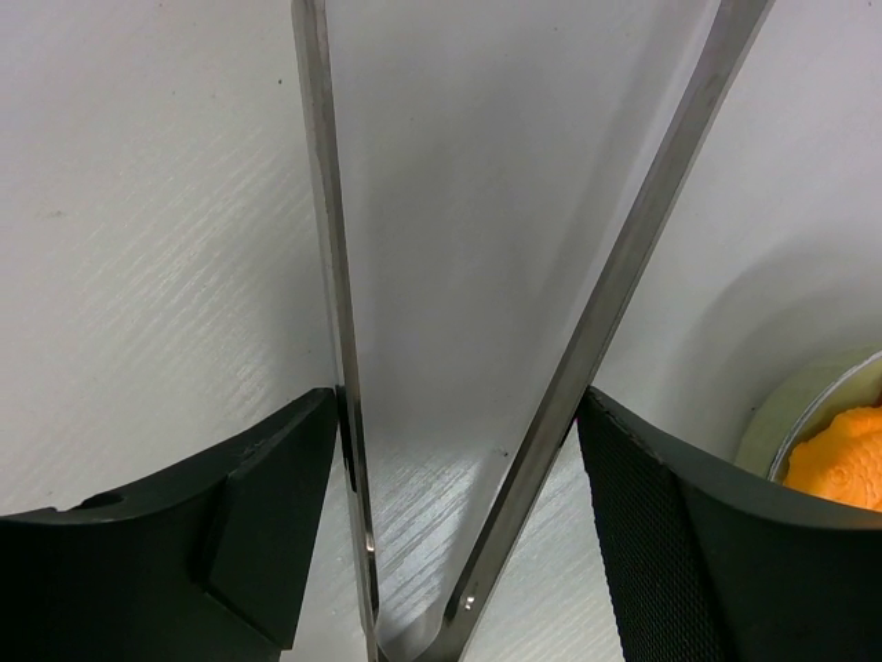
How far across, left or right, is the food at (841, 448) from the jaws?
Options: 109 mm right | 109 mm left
109 mm right
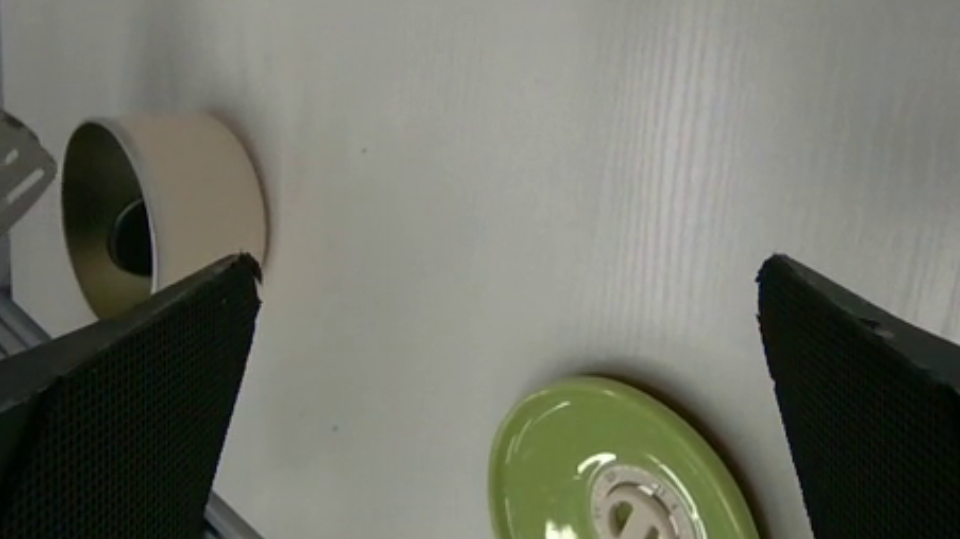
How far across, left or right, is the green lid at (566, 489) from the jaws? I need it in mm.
20 mm right.
